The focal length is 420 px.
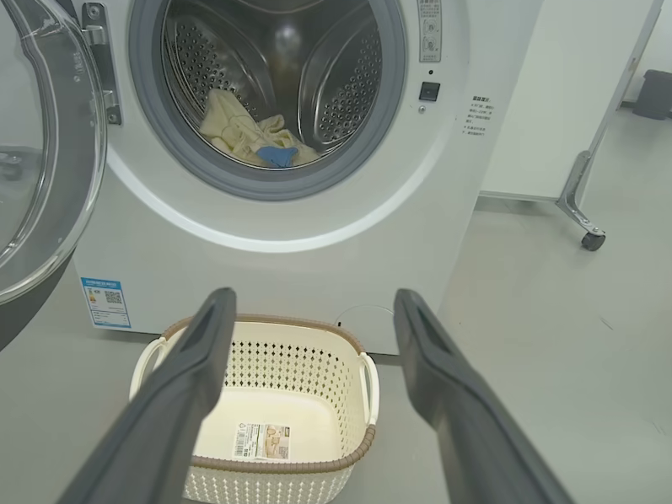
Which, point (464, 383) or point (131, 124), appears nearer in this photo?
point (464, 383)

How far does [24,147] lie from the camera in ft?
1.20

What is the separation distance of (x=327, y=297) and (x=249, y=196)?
207 millimetres

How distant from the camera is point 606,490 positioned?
60.8cm

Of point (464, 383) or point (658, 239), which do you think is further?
point (658, 239)

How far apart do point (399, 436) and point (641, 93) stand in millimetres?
3938

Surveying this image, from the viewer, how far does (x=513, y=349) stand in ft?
2.75

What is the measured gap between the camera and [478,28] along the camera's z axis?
44.8cm

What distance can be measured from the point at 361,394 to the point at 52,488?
425 millimetres

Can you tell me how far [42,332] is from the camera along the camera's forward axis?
28.80 inches

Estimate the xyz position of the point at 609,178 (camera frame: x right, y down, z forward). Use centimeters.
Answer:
(119.0, -32.2, 182.3)

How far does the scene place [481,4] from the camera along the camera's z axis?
43.5cm

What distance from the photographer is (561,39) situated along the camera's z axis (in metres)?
1.08

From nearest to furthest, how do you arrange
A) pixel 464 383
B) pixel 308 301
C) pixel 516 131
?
1. pixel 464 383
2. pixel 308 301
3. pixel 516 131

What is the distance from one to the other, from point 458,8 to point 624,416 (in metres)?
0.72

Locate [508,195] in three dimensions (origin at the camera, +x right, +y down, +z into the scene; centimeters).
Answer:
(55.3, -18.3, 134.8)

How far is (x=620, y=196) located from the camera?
1.64 meters

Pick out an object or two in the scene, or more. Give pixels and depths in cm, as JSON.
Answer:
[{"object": "steel drum", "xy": [282, 57], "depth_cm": 78.0}, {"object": "dark bin", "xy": [657, 93], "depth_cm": 328.7}]
